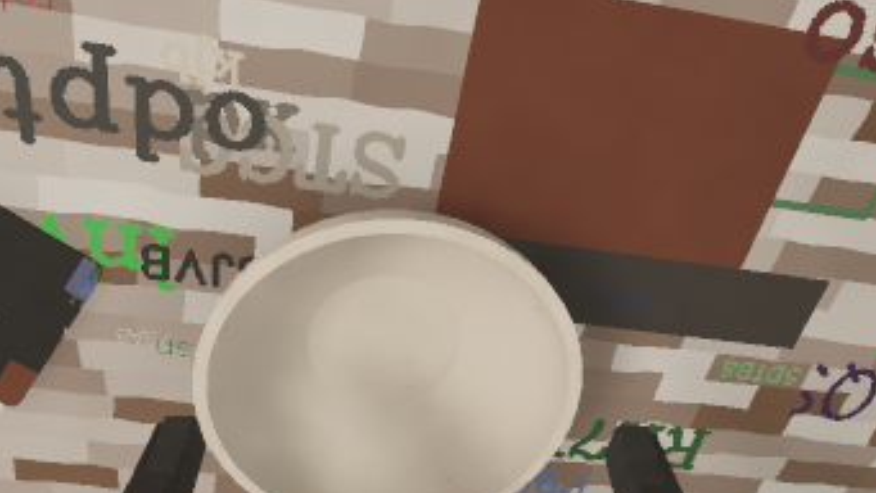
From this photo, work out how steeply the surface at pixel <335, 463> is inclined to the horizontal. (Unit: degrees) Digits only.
43
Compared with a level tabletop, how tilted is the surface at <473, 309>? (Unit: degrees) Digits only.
25
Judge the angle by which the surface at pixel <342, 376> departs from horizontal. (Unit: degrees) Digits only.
0
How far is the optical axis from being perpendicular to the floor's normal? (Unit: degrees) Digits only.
65
